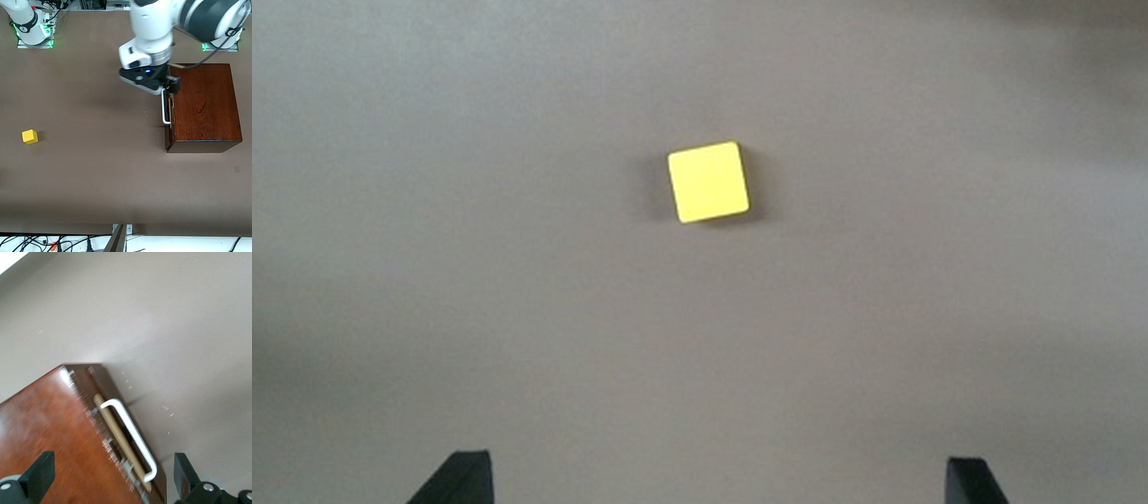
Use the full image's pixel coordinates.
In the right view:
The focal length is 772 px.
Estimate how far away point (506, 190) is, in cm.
59.1
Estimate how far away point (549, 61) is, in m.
0.583
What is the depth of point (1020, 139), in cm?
59.1
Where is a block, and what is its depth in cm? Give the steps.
Position in the image: (709, 184)
Endpoints: (672, 190), (746, 176)
Apparent size = sqrt((746 - 672)^2 + (190 - 176)^2) = 75 px
True size ≈ 5.3 cm
Depth = focal length * true size / apparent size = 772 * 5.3 / 75 = 54.6 cm
